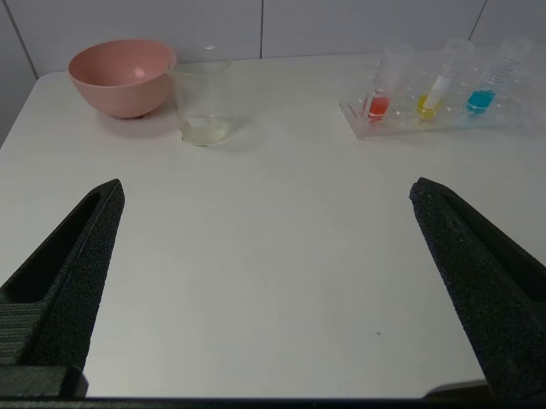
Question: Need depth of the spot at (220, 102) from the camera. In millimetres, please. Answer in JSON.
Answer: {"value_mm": 471}

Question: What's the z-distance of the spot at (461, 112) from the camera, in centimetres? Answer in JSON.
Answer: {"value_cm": 54.5}

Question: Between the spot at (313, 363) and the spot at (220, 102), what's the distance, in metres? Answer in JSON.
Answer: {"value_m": 0.327}

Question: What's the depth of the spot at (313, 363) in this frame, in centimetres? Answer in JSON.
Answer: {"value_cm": 30.4}

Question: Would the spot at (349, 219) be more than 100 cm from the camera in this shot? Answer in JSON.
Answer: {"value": false}

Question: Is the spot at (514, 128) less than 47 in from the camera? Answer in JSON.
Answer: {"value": true}

